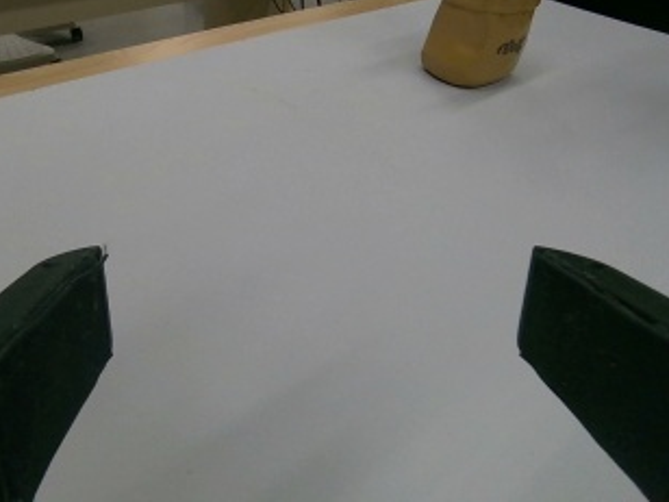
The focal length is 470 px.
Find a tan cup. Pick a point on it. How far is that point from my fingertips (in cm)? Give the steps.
Where the fingertips would meet: at (305, 272), depth ~ 11.4 cm
Tan cup: at (481, 27), depth ~ 36.2 cm
Forward = object depth - fingertip depth = 36.2 - 11.4 = 24.8 cm
Right of the fingertips ~ 15.7 cm
Down from the fingertips ~ -17.3 cm
Straight-line distance = sqrt(forward**2 + right**2 + down**2) = sqrt(24.8**2 + 15.7**2 + (-17.3)**2) = 34.1 cm
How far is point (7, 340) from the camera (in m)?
0.063
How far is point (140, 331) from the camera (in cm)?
21.1
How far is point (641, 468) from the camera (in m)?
0.071
